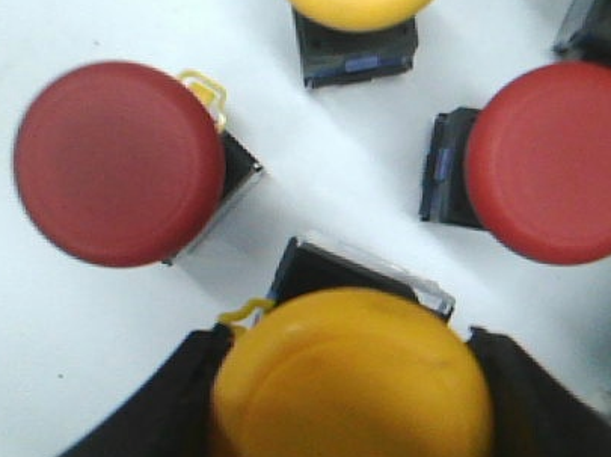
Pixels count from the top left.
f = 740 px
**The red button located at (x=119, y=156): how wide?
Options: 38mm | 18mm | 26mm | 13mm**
38mm

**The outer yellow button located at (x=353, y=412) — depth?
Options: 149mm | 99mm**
99mm

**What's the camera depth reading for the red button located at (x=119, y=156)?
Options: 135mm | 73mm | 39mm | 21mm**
135mm

